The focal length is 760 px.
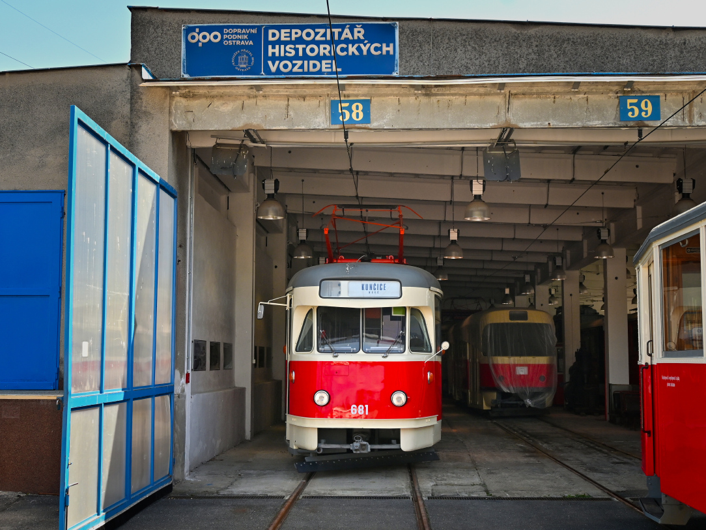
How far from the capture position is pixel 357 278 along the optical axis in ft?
33.4

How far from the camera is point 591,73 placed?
350 inches

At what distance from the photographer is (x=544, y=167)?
47.7 ft

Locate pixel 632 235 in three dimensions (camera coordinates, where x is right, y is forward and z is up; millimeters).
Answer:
(6471, 17713, 680)

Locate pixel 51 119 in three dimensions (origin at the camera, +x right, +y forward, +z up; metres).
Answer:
(-3.50, 8.87, 1.69)

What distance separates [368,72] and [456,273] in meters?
22.0

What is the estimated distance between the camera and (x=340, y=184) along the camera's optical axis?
16219 millimetres

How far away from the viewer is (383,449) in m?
10.2

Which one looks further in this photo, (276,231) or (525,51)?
(276,231)

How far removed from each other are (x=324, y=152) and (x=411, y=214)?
18.5ft

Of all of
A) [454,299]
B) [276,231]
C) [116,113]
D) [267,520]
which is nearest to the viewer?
[267,520]

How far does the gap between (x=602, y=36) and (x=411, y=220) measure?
10.9 metres

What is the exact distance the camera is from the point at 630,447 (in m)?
13.3

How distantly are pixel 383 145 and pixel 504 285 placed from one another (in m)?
25.3

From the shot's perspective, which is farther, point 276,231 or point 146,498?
point 276,231

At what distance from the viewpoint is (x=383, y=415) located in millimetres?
9851

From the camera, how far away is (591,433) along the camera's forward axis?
1606cm

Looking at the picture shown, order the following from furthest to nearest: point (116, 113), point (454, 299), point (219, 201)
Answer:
point (454, 299) > point (219, 201) > point (116, 113)

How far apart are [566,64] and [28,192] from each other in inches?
259

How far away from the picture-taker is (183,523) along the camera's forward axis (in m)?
7.17

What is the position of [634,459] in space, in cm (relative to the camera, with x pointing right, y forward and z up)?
(430, 1168, -297)

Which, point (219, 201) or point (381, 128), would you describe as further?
point (219, 201)

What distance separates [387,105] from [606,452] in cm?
704
